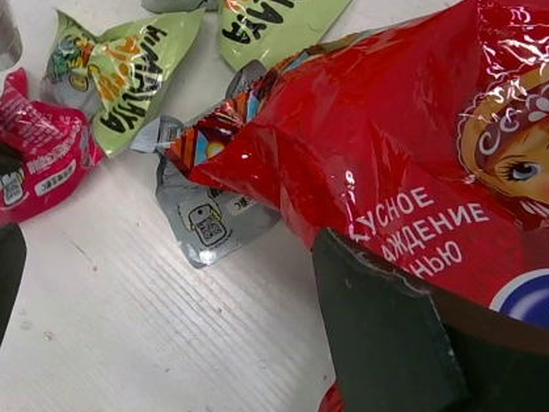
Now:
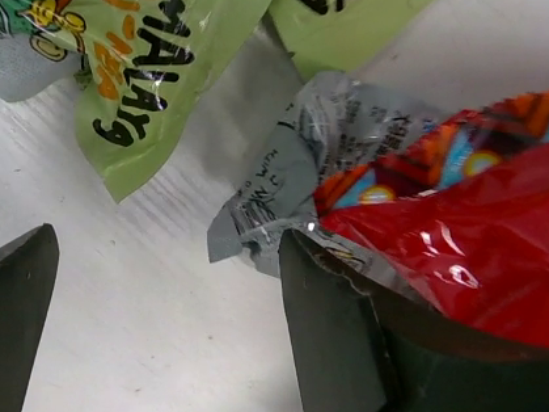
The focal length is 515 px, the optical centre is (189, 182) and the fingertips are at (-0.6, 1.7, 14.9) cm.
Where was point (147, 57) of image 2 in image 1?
[138, 88]
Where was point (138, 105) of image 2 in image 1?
[130, 111]
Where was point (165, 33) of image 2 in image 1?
[147, 72]
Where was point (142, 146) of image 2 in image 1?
[130, 133]
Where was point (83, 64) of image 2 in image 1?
[93, 85]
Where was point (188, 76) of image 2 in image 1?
[161, 94]
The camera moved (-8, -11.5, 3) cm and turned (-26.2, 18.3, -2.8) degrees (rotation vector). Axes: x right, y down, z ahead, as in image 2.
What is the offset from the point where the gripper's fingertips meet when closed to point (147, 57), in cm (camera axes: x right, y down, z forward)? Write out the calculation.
Same point in image 1: (138, 88)
Lens distortion: small
Without the rotation = (138, 88) rotated by (26.2, -18.3, 2.8) degrees = (-65, -238)
Parallax in y = -238 - 57 = -295 px
Pixels from centre = -238 - 182 = -420 px
Depth = (focal length * move down - pixels from centre * move ahead) / parallax = (515 * (-11.5) - (-420) * 3) / (-295) = (-5922.5 - (-1260)) / (-295) = -4662.5 / (-295) = 15.8 cm
Right of the camera = (x - centre x) * depth / focal length = (147 - 189) * 15.8 / 515 = -1.3 cm
Down from the camera = (y - centre y) * depth / focal length = (57 - 182) * 15.8 / 515 = -3.8 cm
From the fingertips = (right, down, depth) - fingertips = (-1.3, -3.8, 15.8) - (-0.6, 1.7, 14.9) = (-0.7, -5.5, 0.9) cm
Would the fingertips close on that exact spot? no
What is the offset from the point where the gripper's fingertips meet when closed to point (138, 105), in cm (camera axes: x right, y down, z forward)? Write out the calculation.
Same point in image 1: (130, 111)
Lens distortion: small
Without the rotation = (130, 111) rotated by (26.2, -18.3, 2.8) degrees = (-74, -202)
Parallax in y = -202 - 105 = -307 px
Pixels from centre = -202 - 182 = -384 px
Depth = (focal length * move down - pixels from centre * move ahead) / parallax = (515 * (-11.5) - (-384) * 3) / (-307) = (-5922.5 - (-1152)) / (-307) = -4770.5 / (-307) = 15.5 cm
Right of the camera = (x - centre x) * depth / focal length = (138 - 189) * 15.5 / 515 = -1.5 cm
Down from the camera = (y - centre y) * depth / focal length = (105 - 182) * 15.5 / 515 = -2.3 cm
From the fingertips = (right, down, depth) - fingertips = (-1.5, -2.3, 15.5) - (-0.6, 1.7, 14.9) = (-0.9, -4.0, 0.6) cm
Would the fingertips close on that exact spot? no
